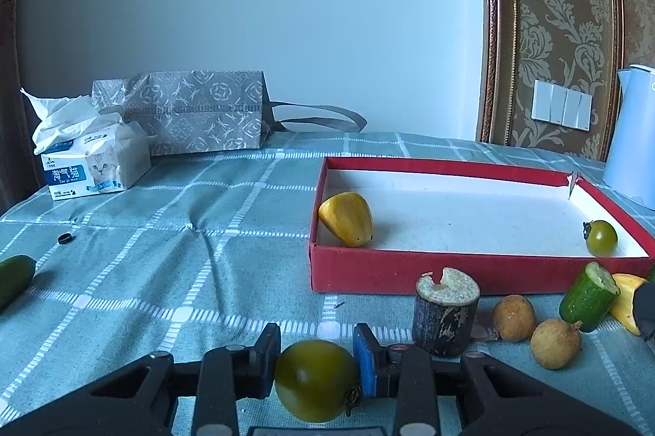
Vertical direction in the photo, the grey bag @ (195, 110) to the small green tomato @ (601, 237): down.
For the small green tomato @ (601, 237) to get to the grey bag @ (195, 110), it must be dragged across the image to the left.
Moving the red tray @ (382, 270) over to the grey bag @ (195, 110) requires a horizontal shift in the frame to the left.
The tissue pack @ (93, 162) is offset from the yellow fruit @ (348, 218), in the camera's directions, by 29.5 cm left, 8.5 cm up and 11.1 cm forward.
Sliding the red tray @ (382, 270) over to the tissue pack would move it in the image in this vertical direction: up.
